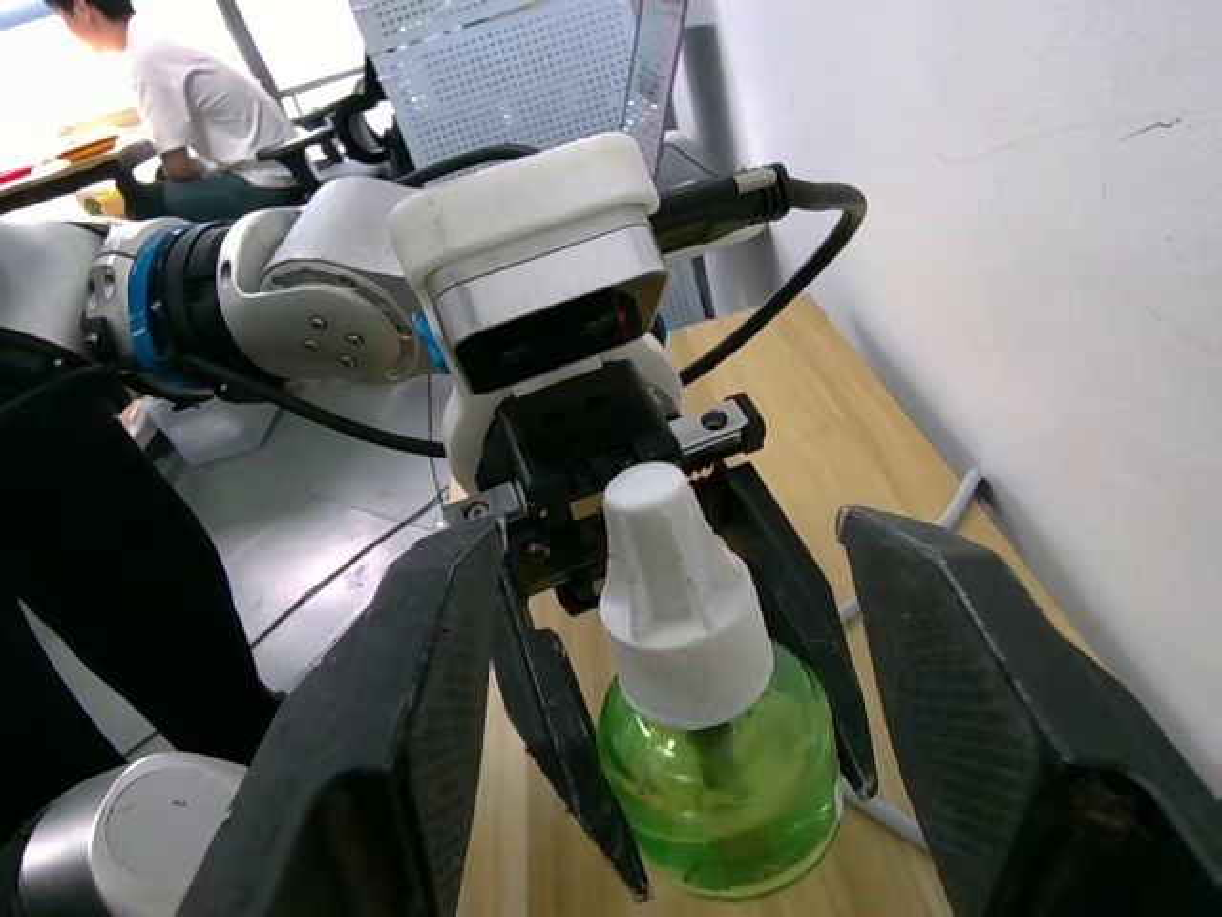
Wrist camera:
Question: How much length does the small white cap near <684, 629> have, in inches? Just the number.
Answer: 1.8

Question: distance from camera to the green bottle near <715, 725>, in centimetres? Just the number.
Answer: 12.3

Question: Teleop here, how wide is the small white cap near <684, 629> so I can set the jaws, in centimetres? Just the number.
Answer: 2.5

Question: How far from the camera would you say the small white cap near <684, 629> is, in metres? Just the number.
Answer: 0.117

